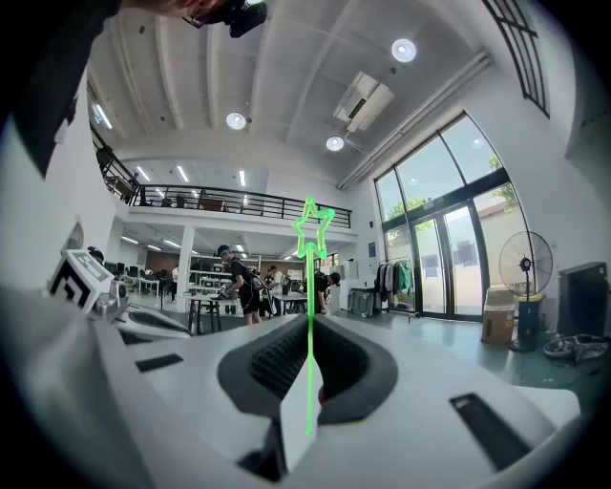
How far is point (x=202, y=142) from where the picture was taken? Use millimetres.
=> 4257 millimetres.
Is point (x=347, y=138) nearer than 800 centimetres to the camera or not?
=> Yes.
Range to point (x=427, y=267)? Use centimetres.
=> 305 centimetres.
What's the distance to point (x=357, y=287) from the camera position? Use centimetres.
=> 497 centimetres.
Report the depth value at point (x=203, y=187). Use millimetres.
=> 4082 millimetres.
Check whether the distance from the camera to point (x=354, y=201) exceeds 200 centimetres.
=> Yes.
